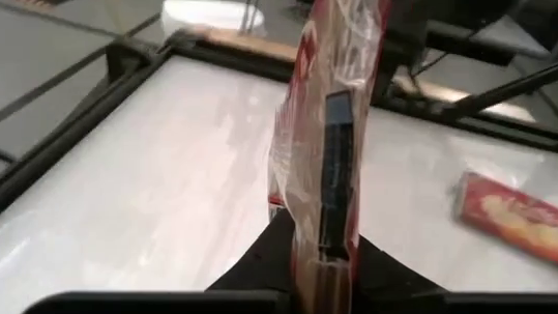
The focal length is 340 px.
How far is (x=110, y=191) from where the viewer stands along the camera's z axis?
0.348m

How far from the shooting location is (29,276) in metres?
0.265

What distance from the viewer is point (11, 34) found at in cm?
236.2

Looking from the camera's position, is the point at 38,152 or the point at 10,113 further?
the point at 10,113

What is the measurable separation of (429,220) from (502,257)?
87 mm

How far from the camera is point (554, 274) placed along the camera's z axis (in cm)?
37.6

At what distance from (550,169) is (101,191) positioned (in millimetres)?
662

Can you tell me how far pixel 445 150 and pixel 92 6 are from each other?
131.33 inches

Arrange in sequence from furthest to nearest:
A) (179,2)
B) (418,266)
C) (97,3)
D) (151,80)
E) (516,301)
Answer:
(97,3)
(179,2)
(151,80)
(418,266)
(516,301)

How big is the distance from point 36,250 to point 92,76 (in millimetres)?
2189

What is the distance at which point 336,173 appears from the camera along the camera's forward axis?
2.47 inches

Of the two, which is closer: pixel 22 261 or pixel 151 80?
pixel 22 261

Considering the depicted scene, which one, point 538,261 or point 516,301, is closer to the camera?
point 516,301

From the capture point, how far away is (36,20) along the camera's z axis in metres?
2.596

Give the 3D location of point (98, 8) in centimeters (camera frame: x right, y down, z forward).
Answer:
(-157.7, -129.3, 292.8)

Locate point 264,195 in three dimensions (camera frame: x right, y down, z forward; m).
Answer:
(-0.017, 0.045, 0.387)

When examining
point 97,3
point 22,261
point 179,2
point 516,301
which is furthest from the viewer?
point 97,3

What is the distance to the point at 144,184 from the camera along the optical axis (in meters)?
0.365

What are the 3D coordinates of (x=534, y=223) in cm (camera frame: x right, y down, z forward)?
(31.1, 8.1, 40.7)

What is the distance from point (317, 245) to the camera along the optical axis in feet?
0.201

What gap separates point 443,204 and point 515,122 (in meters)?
0.320

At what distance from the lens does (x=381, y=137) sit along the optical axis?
53.0 cm

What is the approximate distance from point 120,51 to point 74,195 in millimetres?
296
